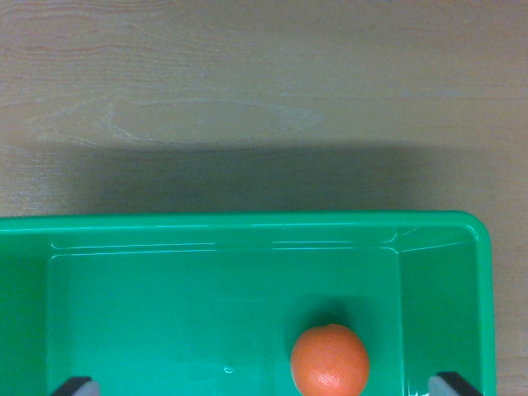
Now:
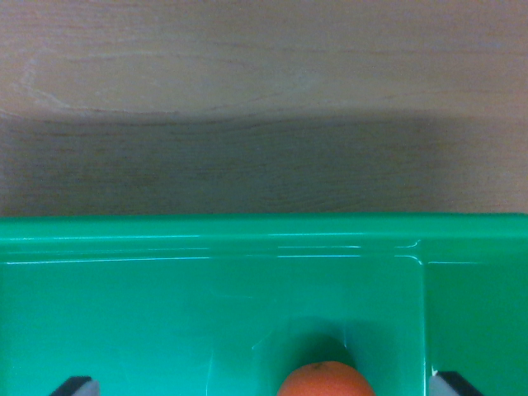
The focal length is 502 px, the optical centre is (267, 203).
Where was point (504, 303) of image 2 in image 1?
[451, 273]
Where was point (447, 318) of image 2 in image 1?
[416, 292]
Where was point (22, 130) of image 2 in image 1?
[104, 156]
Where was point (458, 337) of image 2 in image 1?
[423, 304]
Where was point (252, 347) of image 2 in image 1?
[273, 317]
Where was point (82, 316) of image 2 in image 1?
[148, 293]
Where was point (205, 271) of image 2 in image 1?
[238, 260]
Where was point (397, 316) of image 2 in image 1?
[380, 293]
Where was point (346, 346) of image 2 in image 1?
[342, 315]
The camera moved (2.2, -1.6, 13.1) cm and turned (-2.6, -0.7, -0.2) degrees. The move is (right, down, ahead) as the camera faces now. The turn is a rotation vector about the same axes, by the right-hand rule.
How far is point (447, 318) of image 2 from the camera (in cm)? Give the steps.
Same point in image 1: (416, 292)
Lens distortion: small
Corrected for the turn = (416, 292) rotated by (2.6, 0.7, 0.2) degrees = (421, 269)
Parallax in y = 269 - 318 = -49 px
Pixels from centre = 269 - 203 = 66 px
Depth = (focal length * move down - pixels from centre * move ahead) / parallax = (502 * (-1.6) - 66 * 13.1) / (-49) = (-803.2 - 864.6) / (-49) = -1667.8 / (-49) = 34.0 cm
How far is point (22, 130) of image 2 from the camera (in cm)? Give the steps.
Same point in image 1: (104, 156)
Lens distortion: small
Corrected for the turn = (104, 156) rotated by (2.6, 0.7, 0.2) degrees = (110, 133)
Parallax in x = 110 - 22 = 88 px
Pixels from centre = 110 - 267 = -157 px
Depth = (focal length * move right - pixels from centre * move ahead) / parallax = (502 * 2.2 - (-157) * 13.1) / 88 = (1104.4 - (-2056.7)) / 88 = 3161.1 / 88 = 35.9 cm
